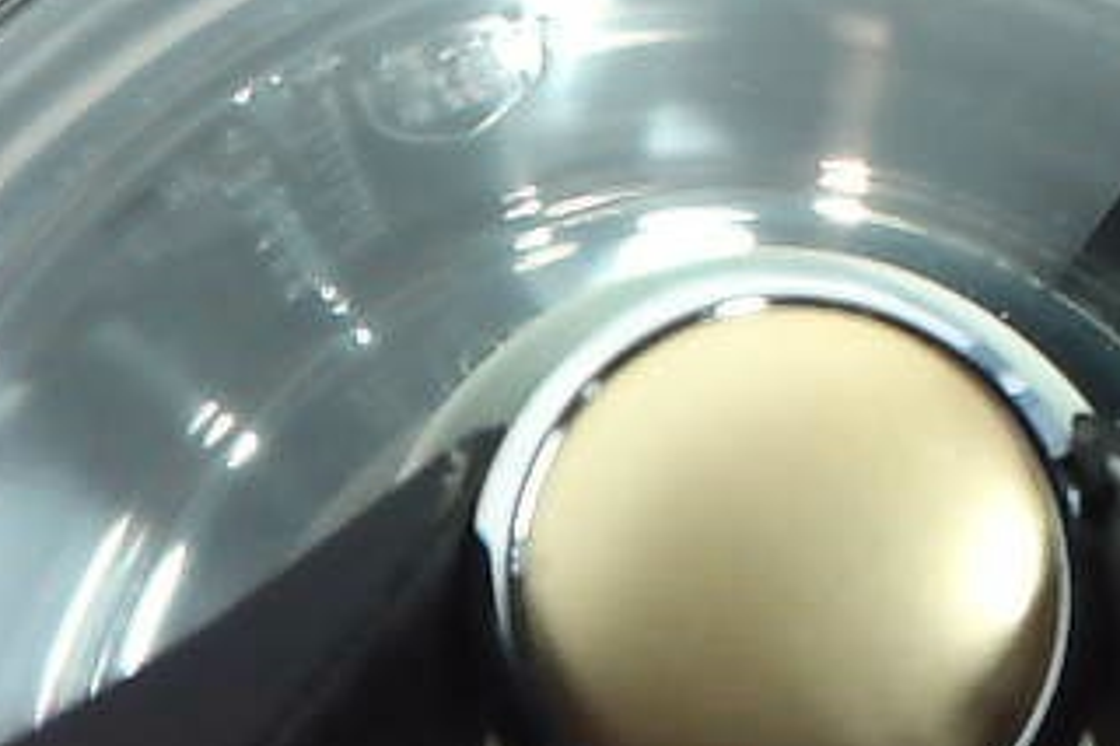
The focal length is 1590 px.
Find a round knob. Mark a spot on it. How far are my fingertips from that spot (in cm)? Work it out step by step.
Where the fingertips would meet: at (785, 477), depth ≈ 13.3 cm
Round knob: at (796, 537), depth ≈ 10.8 cm
Ahead = object depth − fingertip depth = 10.8 − 13.3 = -2.5 cm
Right of the fingertips ≈ 0.1 cm
Down from the fingertips ≈ -0.1 cm
Total distance = √(ahead² + right² + down²) = √((-2.5)² + 0.1² + (-0.1)²) = 2.5 cm
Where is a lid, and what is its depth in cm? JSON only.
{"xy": [505, 47], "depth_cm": 21.3}
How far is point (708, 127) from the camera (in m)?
0.224
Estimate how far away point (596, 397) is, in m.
0.111
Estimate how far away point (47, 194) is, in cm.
19.4
